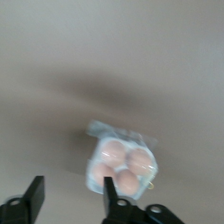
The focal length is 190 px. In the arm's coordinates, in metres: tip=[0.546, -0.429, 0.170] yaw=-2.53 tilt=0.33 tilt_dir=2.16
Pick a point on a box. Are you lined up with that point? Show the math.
Box: at (121, 164)
Going straight down, the gripper lands at: (79, 110)
Gap right in the image ~ 0.071 m
Gap up in the image ~ -0.082 m
Image right, in the arm's axes = (cos(yaw), sin(yaw)) = (cos(-2.53), sin(-2.53)) = (-0.819, -0.574)
Image up, in the arm's axes = (-sin(yaw), cos(yaw)) = (0.574, -0.819)
Move = gap right * image right + gap up * image up = 0.071 * (-0.819, -0.574) + (-0.082) * (0.574, -0.819) = (-0.105, 0.026) m
New position = tip + move = (0.546, -0.429) + (-0.105, 0.026) = (0.441, -0.403) m
Length of the move = sqrt((-0.105)**2 + 0.026**2) = 0.108 m
Lined up (within 0.02 m)? 0.108 >= 0.02, so no
